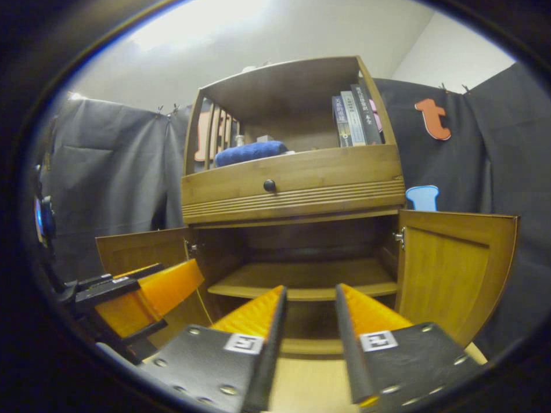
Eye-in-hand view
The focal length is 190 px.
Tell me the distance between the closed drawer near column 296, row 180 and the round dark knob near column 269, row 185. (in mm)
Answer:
That's roughly 58 mm.
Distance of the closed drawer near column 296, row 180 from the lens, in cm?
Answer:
Its depth is about 37.9 cm.
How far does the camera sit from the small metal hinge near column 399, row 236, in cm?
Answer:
32.9 cm or so.
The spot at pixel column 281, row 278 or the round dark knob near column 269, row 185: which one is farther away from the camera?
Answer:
The farther one is the spot at pixel column 281, row 278.
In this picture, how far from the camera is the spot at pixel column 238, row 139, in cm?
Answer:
Depth: 65.8 cm.
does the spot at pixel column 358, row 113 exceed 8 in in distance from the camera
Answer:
yes
